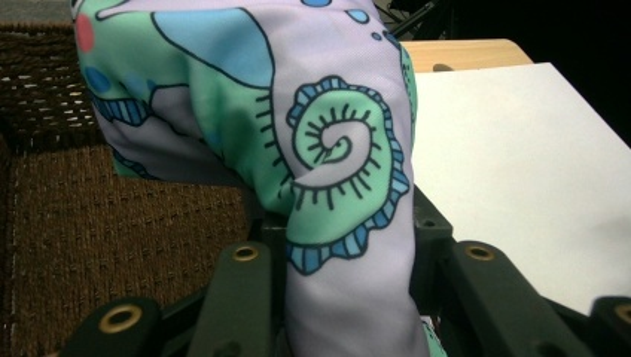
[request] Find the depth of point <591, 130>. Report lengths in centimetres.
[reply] I'd estimate 53.9 centimetres.
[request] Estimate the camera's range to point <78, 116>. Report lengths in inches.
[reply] Depth: 11.3 inches.
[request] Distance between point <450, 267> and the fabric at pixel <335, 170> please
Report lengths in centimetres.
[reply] roughly 3.3 centimetres
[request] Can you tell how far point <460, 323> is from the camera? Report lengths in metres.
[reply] Estimated at 0.068 metres.
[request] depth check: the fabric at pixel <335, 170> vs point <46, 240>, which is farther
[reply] The more distant is point <46, 240>.
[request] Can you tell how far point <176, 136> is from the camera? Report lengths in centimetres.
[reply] Maybe 8.9 centimetres.
